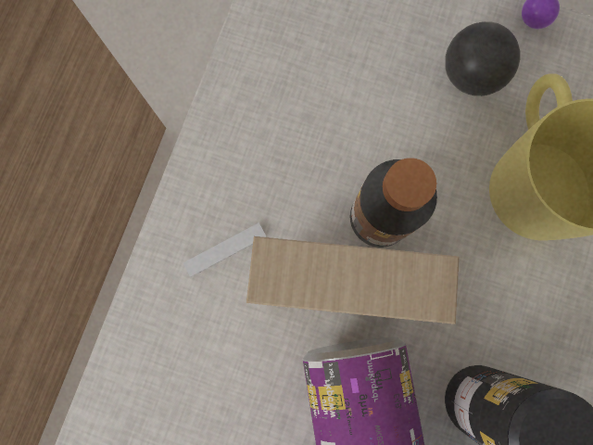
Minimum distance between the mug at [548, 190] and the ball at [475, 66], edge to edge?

About 1.6 centimeters.

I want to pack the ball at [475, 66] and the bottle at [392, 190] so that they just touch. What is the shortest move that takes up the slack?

About 9.3 centimeters.

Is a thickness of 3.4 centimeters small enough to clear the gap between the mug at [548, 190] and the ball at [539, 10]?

Yes.

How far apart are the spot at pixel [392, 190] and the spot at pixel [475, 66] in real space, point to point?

About 15.5 centimeters.

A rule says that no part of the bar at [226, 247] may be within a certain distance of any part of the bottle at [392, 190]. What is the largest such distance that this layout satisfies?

About 6.9 centimeters.

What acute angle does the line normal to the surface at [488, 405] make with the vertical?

About 90°.

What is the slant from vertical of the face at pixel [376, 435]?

About 87°.

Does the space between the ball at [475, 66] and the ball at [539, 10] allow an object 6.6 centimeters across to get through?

No.

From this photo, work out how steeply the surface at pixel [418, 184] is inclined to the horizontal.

About 0°.

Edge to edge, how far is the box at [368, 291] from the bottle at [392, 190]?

About 2.2 centimeters.

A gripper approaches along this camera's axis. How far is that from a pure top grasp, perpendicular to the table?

About 9°.

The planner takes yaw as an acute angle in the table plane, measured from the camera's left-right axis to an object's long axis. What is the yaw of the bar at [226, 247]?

About 28°.

